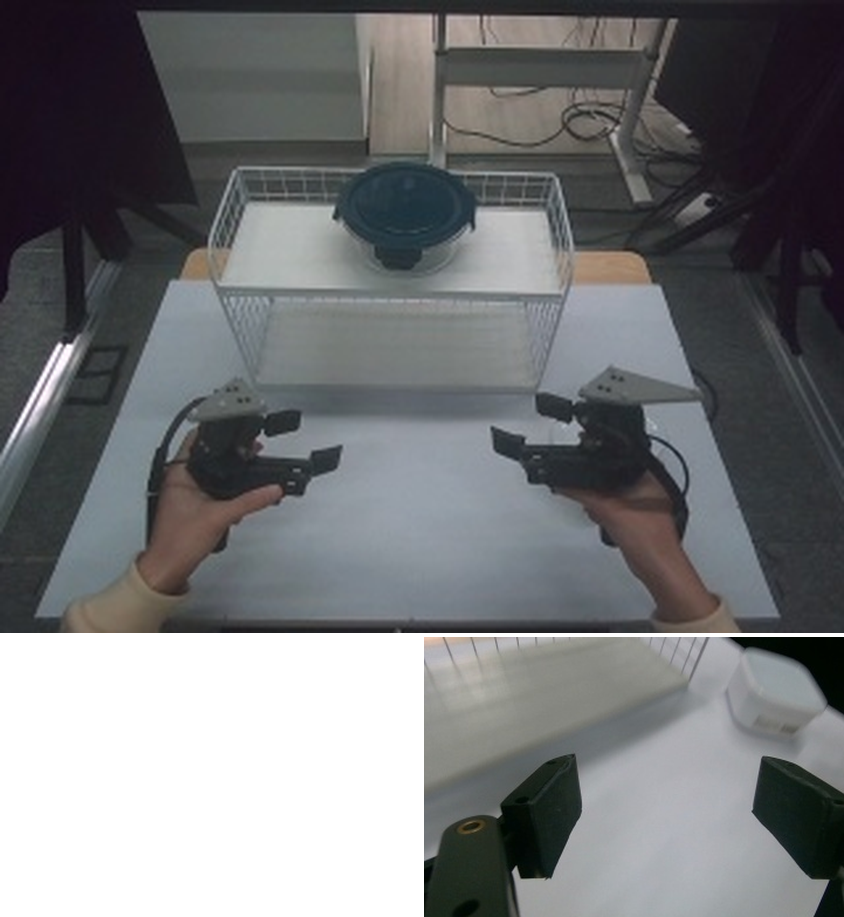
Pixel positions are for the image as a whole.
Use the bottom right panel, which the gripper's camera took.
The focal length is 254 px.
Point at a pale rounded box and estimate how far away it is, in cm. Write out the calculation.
Pixel: (777, 692)
Endpoints: (732, 677), (818, 715)
Size in the image = √((818 - 732)² + (715 - 677)²) = 94 px
True size ≈ 13.0 cm
Distance = focal length · true size / size in the image = 254 · 13.0 / 94 = 35.1 cm
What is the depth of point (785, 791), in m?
0.089
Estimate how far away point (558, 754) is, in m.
0.262
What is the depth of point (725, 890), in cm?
22.2
